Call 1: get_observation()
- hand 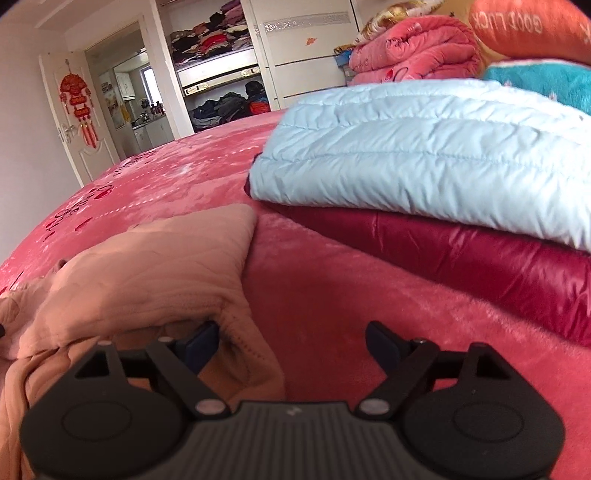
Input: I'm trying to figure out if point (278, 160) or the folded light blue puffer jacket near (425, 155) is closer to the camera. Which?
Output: folded light blue puffer jacket near (425, 155)
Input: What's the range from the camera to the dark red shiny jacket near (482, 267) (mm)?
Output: 138
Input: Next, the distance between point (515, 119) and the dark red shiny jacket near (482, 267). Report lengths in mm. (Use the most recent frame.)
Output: 95
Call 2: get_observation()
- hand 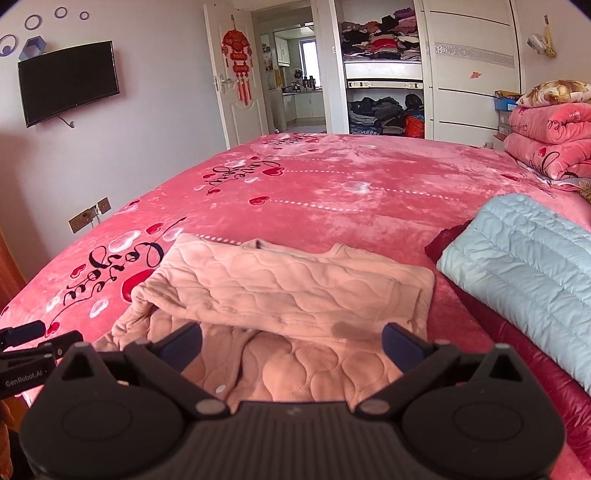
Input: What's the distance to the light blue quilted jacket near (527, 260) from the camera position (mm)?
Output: 243
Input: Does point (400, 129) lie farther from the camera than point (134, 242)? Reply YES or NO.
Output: YES.
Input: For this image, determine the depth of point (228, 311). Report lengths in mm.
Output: 302
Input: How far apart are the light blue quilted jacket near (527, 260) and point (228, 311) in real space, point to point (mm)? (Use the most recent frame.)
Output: 355
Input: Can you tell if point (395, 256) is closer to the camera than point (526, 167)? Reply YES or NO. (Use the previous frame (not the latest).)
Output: NO.
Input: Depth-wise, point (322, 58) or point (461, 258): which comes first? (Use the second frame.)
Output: point (461, 258)
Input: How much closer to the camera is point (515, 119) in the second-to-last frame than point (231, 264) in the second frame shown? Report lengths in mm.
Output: 259
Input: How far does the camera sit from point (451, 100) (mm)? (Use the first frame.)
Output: 158
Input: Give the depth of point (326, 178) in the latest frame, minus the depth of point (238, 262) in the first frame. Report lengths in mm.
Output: 568
